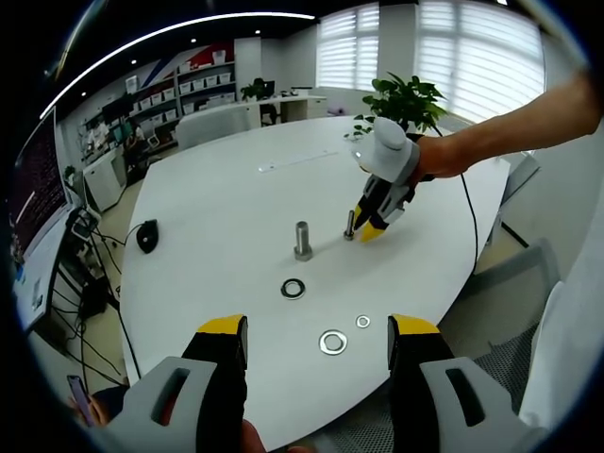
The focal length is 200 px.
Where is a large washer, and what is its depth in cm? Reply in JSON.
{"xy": [293, 287], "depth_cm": 29.5}
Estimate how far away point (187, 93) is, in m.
3.225
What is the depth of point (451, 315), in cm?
26.5
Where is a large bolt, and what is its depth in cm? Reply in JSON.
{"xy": [303, 239], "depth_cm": 30.7}
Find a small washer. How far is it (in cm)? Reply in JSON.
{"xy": [362, 322], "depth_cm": 25.1}
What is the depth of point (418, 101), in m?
0.696
